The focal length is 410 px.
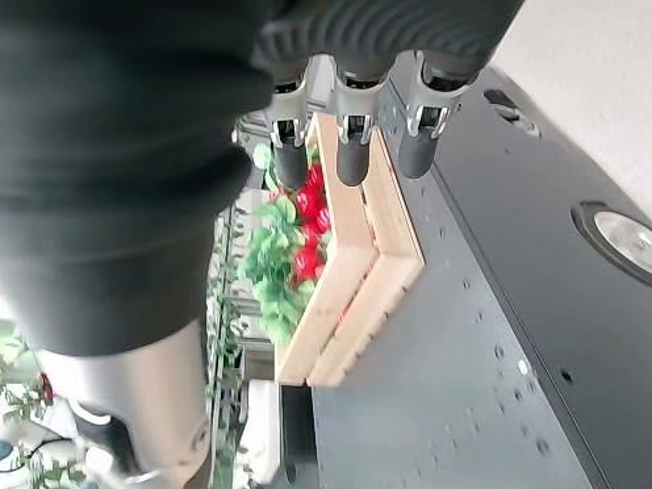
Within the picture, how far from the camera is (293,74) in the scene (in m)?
0.139

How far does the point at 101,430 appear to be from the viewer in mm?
64

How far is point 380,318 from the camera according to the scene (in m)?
0.716

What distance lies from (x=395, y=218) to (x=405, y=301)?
13.1 centimetres

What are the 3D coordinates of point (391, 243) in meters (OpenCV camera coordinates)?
(0.094, 0.000, 0.618)

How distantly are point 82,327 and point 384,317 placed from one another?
683 millimetres

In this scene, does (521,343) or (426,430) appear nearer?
(521,343)

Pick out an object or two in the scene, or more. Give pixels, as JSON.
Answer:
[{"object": "platform", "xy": [512, 338]}]

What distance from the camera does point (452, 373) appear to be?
0.495 metres

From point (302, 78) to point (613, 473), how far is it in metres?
0.365

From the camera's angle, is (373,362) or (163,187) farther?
(373,362)

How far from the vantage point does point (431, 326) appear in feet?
1.842

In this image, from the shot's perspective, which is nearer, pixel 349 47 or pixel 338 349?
pixel 349 47

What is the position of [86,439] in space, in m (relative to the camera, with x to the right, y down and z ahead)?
(-0.041, 0.033, 0.066)

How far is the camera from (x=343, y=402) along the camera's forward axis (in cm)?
86.8

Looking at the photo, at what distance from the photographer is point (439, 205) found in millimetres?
597

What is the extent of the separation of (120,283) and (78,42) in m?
0.028

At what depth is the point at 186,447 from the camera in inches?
2.82
